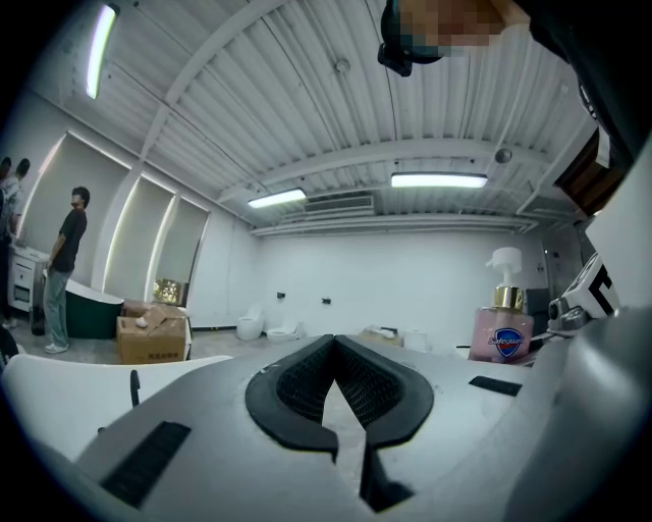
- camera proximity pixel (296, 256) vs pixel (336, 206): pixel (336, 206)
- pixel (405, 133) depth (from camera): 1.30 metres
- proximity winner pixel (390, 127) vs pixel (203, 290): pixel (390, 127)
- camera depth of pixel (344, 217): 2.73 metres
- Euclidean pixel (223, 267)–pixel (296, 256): 1.69 metres
